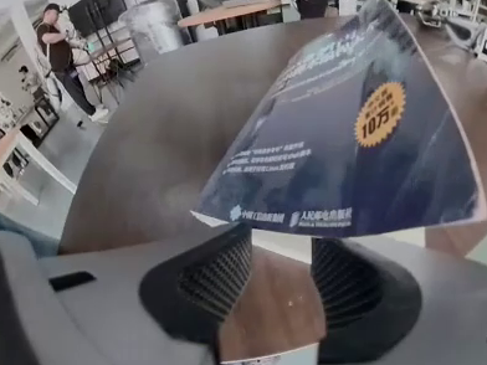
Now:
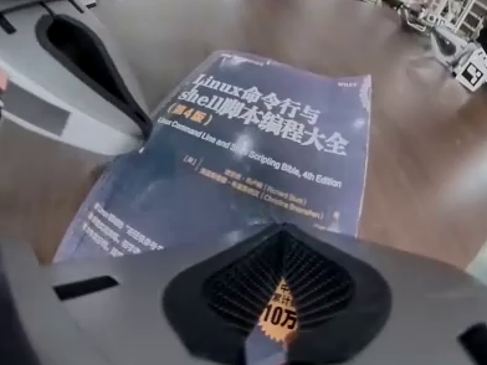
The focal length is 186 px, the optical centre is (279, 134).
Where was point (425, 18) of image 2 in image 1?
[438, 13]
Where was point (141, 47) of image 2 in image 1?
[219, 78]
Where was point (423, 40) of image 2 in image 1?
[442, 33]
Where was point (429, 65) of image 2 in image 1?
[451, 52]
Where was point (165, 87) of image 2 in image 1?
[253, 100]
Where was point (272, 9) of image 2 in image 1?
[310, 36]
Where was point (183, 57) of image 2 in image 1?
[258, 80]
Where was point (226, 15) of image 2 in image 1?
[277, 47]
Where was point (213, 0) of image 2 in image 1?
[260, 38]
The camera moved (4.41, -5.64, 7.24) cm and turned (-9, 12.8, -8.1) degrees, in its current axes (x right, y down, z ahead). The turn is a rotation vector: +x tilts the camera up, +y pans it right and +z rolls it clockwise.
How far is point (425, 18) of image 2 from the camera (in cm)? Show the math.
Match in image 1: (438, 13)
Lens distortion: too large to triangulate
Depth by eye ≈ 48.0 cm
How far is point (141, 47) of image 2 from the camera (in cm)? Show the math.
Match in image 1: (219, 78)
Lens distortion: too large to triangulate
Depth by eye ≈ 25.7 cm
